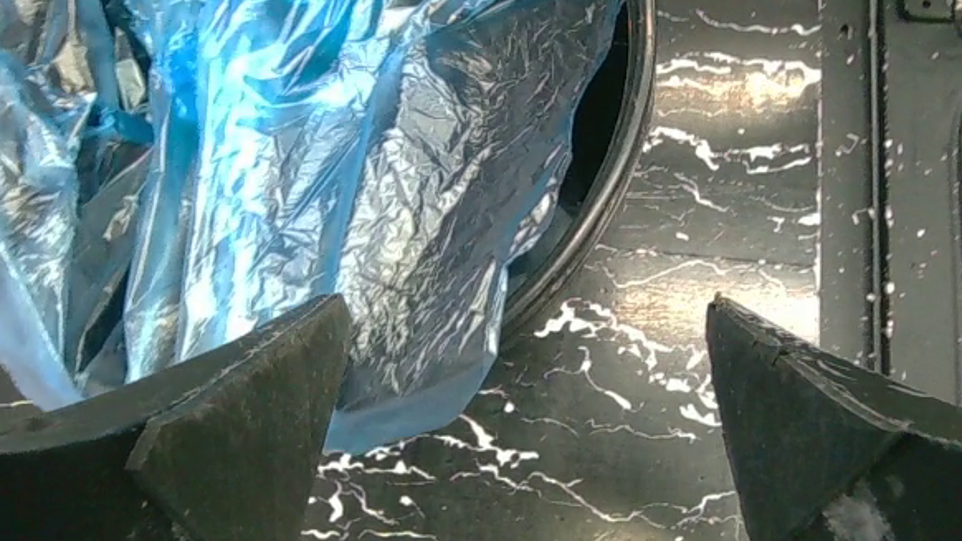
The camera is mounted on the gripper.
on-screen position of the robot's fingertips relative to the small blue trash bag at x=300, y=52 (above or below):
below
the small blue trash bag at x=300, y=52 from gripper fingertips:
11.2 cm
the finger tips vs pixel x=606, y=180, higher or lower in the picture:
lower
